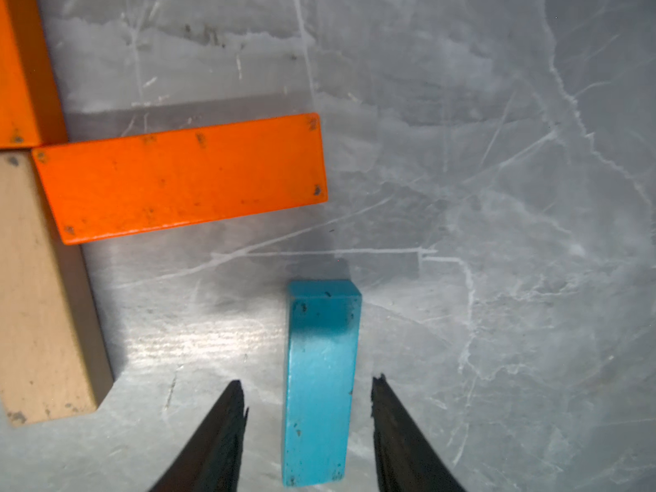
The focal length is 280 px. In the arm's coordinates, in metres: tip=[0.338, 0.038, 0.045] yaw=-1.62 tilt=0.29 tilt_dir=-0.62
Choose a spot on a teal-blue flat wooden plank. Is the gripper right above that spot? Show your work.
Teal-blue flat wooden plank: at (323, 329)
Spot straight below the gripper: (303, 360)
Error right in the picture ≈ 0.008 m
Error up in the picture ≈ 0.012 m
Picture right, in the arm's axes = (cos(yaw), sin(yaw)) = (cos(-1.62), sin(-1.62)) = (-0.049, -0.999)
Picture up, in the arm's axes = (-sin(yaw), cos(yaw)) = (0.999, -0.049)
Move = error right × picture right + error up × picture up = 0.008 × (-0.049, -0.999) + 0.012 × (0.999, -0.049) = (0.012, -0.009) m
Goal = tip + move = (0.338, 0.038) + (0.012, -0.009) = (0.350, 0.029) m
Distance to move = √(0.012² + (-0.009)²) = 0.015 m
Lined up (within 0.02 m)? 0.015 < 0.02, so yes
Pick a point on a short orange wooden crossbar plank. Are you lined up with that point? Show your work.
Short orange wooden crossbar plank: at (181, 178)
Spot straight below the gripper: (303, 360)
Error right in the picture ≈ -0.040 m
Error up in the picture ≈ 0.067 m
Picture right, in the arm's axes = (cos(yaw), sin(yaw)) = (cos(-1.62), sin(-1.62)) = (-0.049, -0.999)
Picture up, in the arm's axes = (-sin(yaw), cos(yaw)) = (0.999, -0.049)
Move = error right × picture right + error up × picture up = -0.040 × (-0.049, -0.999) + 0.067 × (0.999, -0.049) = (0.069, 0.037) m
Goal = tip + move = (0.338, 0.038) + (0.069, 0.037) = (0.407, 0.075) m
Distance to move = √(0.069² + 0.037²) = 0.078 m
Lined up (within 0.02 m)? 0.078 ≥ 0.02, so no
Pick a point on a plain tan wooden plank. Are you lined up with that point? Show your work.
Plain tan wooden plank: at (13, 286)
Spot straight below the gripper: (303, 360)
Error right in the picture ≈ -0.097 m
Error up in the picture ≈ 0.034 m
Picture right, in the arm's axes = (cos(yaw), sin(yaw)) = (cos(-1.62), sin(-1.62)) = (-0.049, -0.999)
Picture up, in the arm's axes = (-sin(yaw), cos(yaw)) = (0.999, -0.049)
Move = error right × picture right + error up × picture up = -0.097 × (-0.049, -0.999) + 0.034 × (0.999, -0.049) = (0.039, 0.095) m
Goal = tip + move = (0.338, 0.038) + (0.039, 0.095) = (0.377, 0.133) m
Distance to move = √(0.039² + 0.095²) = 0.103 m
Lined up (within 0.02 m)? 0.103 ≥ 0.02, so no
